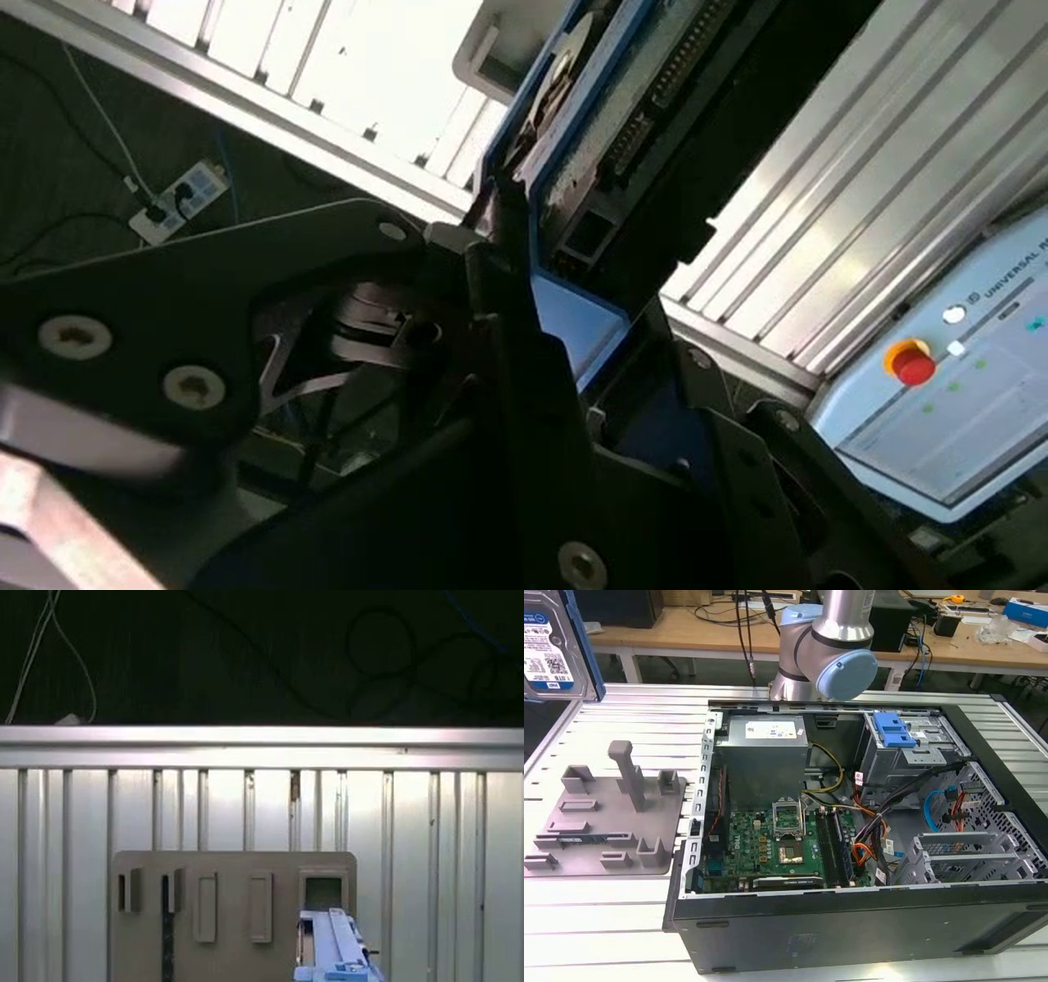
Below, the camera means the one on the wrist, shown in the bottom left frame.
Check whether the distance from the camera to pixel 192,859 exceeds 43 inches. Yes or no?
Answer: no
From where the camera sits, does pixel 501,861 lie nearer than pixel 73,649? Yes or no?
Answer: yes
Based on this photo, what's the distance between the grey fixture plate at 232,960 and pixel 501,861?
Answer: In the real scene, the grey fixture plate at 232,960 and pixel 501,861 are separated by 9.6 inches, point to point.
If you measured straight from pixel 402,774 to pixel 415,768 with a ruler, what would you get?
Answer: The Euclidean distance from pixel 402,774 to pixel 415,768 measures 0.5 inches.
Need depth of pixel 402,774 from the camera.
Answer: From the lens, pixel 402,774 is about 18.2 inches away.
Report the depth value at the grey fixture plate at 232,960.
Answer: The range from the camera to the grey fixture plate at 232,960 is 17.8 inches.
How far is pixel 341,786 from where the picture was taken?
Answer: The camera depth at pixel 341,786 is 18.5 inches.
